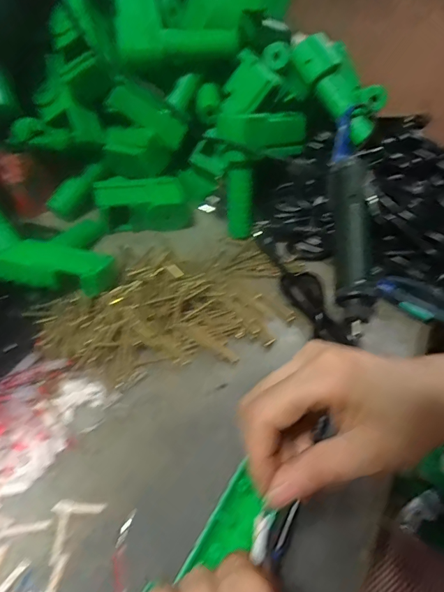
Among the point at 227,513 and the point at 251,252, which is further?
the point at 251,252

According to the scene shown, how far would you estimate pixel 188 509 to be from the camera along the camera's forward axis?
29.2 cm

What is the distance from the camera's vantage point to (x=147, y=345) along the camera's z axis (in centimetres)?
38.3

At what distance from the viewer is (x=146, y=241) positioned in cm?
53.0

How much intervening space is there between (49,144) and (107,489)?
15.49 inches

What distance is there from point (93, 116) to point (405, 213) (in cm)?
41.0

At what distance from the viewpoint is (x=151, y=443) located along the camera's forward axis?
1.056 ft

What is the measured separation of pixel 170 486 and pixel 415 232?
403mm

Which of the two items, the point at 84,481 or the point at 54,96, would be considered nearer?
the point at 84,481

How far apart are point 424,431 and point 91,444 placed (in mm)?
233

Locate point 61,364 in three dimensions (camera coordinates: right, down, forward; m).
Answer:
(-0.135, 0.058, 0.343)

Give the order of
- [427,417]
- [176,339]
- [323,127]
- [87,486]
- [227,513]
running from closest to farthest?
[427,417], [227,513], [87,486], [176,339], [323,127]

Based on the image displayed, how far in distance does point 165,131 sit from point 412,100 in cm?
52.4

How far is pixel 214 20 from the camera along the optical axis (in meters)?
0.56

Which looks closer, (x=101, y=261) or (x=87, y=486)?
(x=87, y=486)

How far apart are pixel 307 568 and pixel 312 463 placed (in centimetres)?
11.8

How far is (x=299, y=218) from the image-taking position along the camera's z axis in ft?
1.79

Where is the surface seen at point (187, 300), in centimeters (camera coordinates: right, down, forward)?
(-3.6, 0.5, 42.8)

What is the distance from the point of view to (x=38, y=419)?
31.8cm

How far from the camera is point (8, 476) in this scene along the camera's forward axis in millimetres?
287

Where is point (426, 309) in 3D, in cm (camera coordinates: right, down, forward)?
(22.6, 1.5, 45.3)

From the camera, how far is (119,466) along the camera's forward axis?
0.30 meters

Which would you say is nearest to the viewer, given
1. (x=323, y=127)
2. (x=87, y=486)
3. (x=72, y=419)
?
(x=87, y=486)
